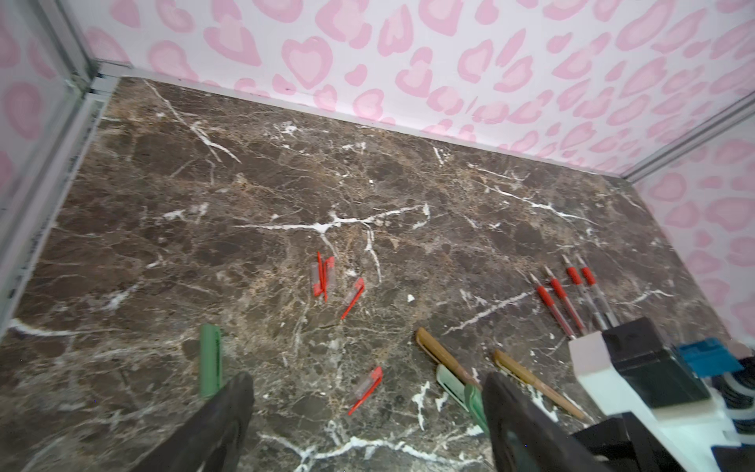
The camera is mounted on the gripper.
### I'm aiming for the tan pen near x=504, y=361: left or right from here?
right

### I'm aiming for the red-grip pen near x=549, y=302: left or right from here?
right

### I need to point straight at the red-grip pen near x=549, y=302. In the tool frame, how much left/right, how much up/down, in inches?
right: 11.0 in / down: 7.2 in

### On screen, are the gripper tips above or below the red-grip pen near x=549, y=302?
below

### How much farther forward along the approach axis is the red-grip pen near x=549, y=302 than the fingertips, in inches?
10.2 in

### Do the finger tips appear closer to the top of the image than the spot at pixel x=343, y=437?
yes

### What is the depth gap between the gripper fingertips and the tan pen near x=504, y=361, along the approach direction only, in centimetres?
16.7 cm

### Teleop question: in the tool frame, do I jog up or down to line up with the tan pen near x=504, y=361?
down

